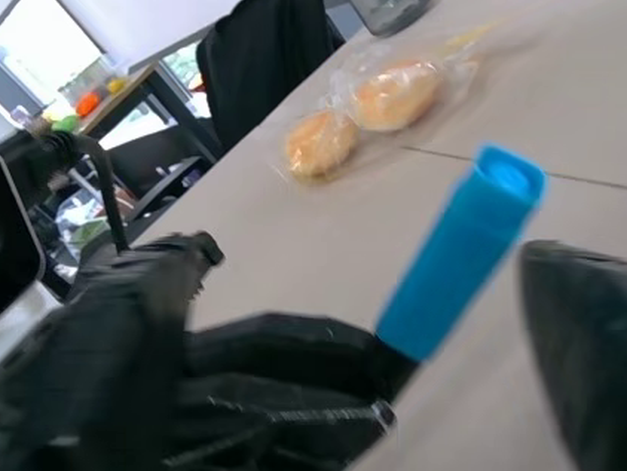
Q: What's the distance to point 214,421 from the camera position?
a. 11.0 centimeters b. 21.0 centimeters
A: a
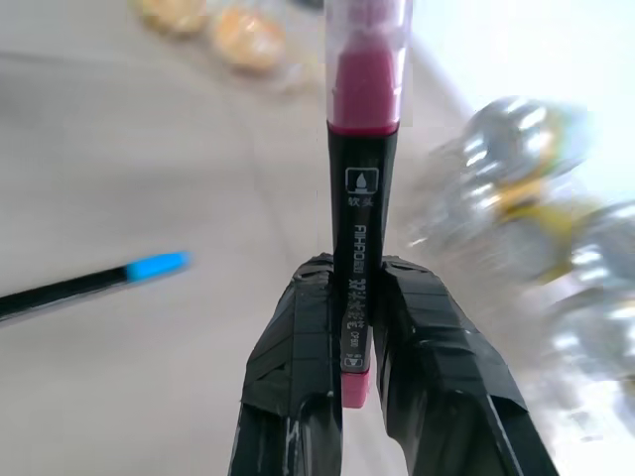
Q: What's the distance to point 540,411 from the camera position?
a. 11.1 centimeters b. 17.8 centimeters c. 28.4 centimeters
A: c
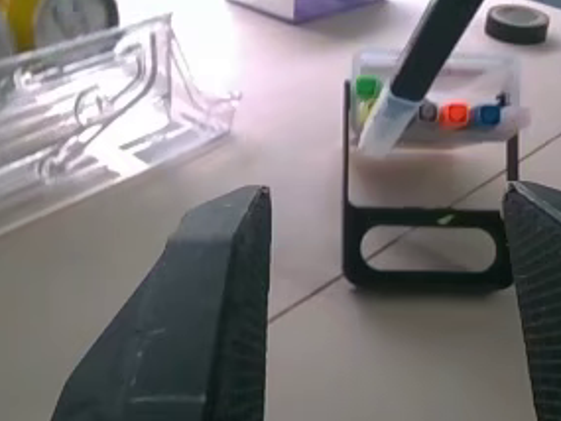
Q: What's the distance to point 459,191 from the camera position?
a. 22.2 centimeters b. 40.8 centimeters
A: b
